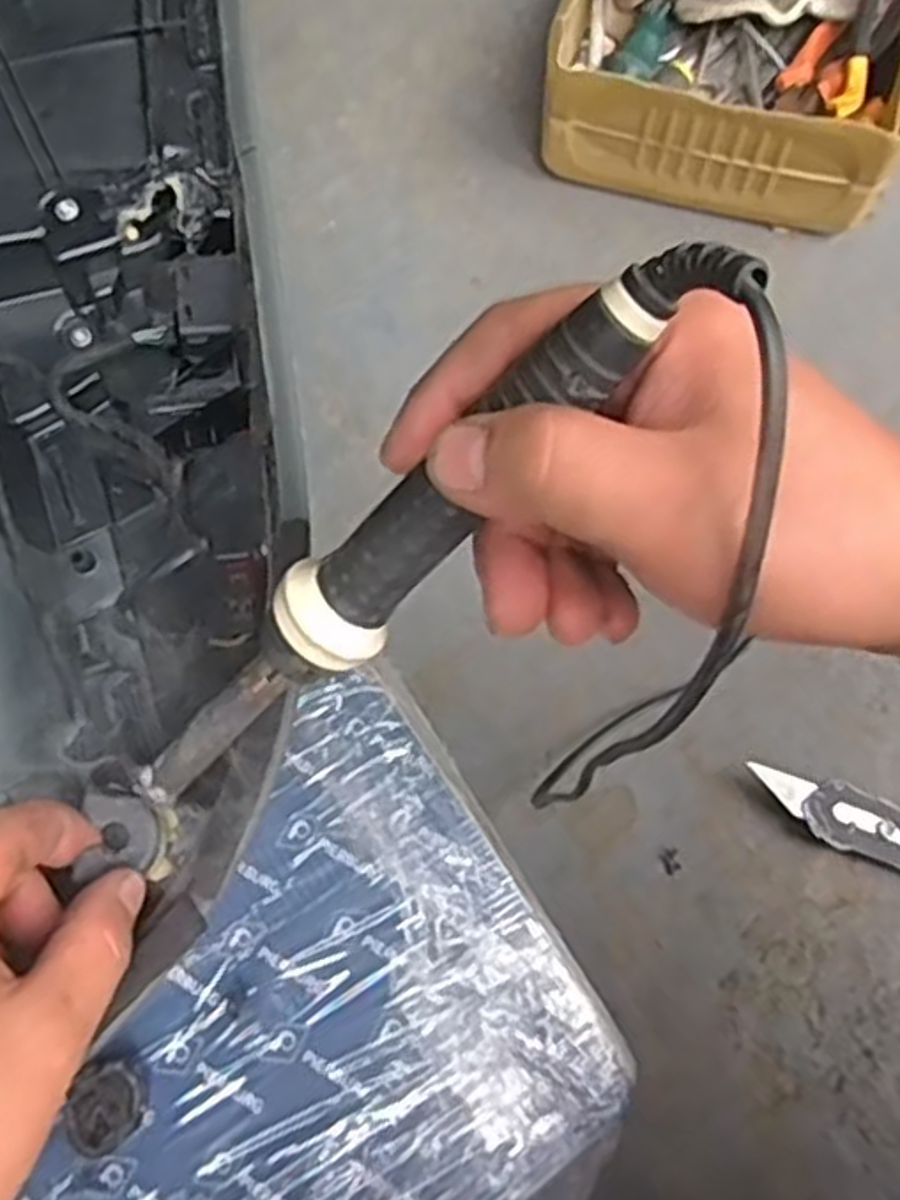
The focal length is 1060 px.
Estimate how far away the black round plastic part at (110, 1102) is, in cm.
36.2
